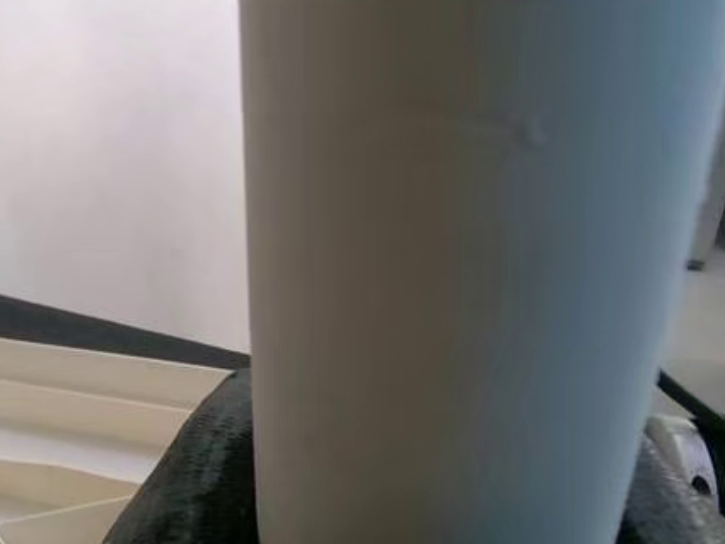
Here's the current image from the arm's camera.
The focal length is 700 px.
depth at point x=70, y=357 (inches) ... 17.7
sensor-to-point x=563, y=425 distance (inches) ... 2.3
lens-to-point x=282, y=468 distance (inches) ... 2.3
point x=353, y=374 depth (from camera) (inches) ... 2.3
point x=539, y=428 distance from viewpoint (inches) ... 2.3
camera-to-point x=432, y=413 distance (inches) ... 2.2
